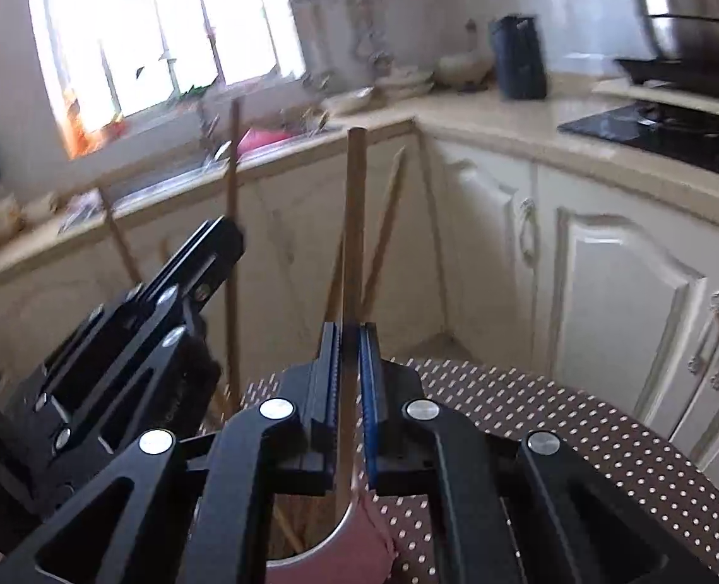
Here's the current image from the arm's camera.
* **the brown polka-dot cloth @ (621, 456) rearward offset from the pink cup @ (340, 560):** 7 cm
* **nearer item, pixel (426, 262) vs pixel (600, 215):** Pixel (600, 215)
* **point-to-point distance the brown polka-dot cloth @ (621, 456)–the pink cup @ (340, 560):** 21 cm
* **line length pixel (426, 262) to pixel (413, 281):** 7 cm
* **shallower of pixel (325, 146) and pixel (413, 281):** Pixel (325, 146)
